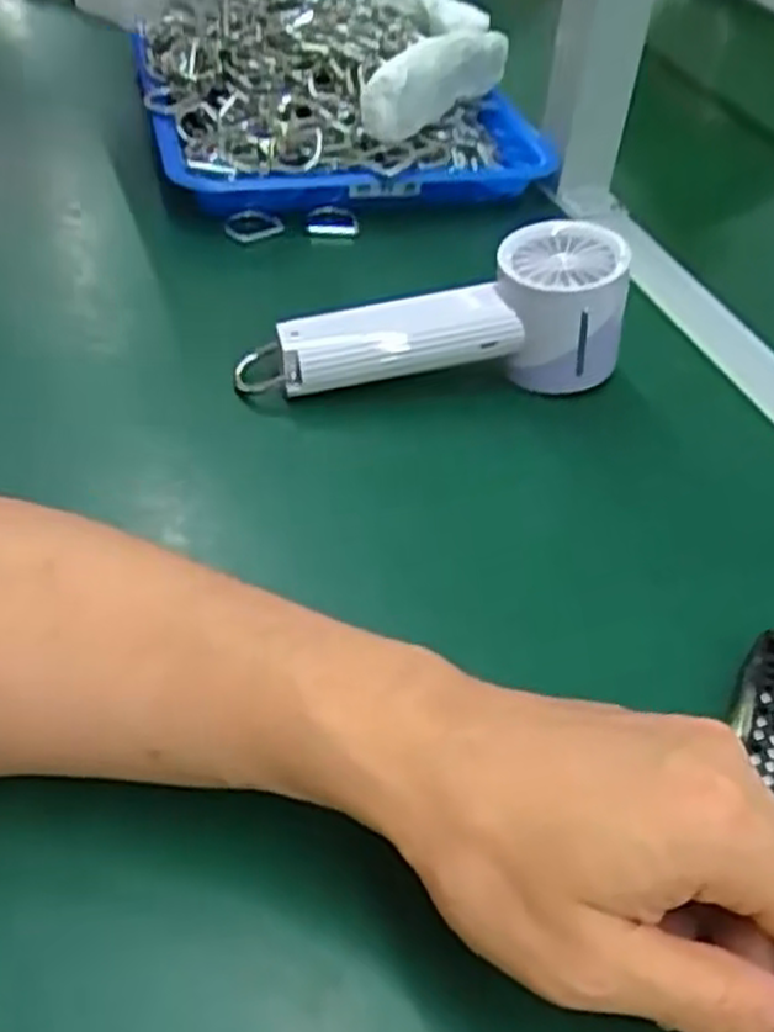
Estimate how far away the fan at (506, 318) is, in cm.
47.4
